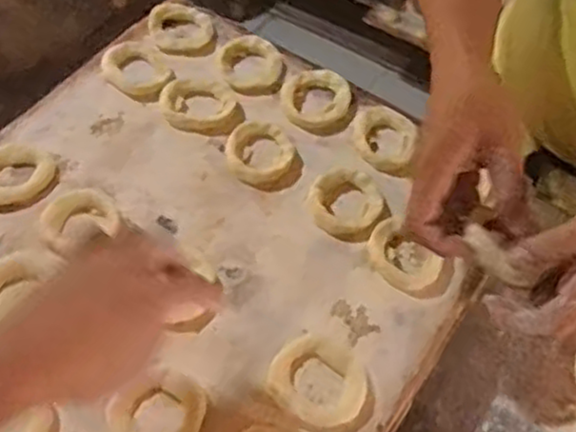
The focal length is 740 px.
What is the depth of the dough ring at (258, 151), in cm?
64.8
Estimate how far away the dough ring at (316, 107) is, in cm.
68.8
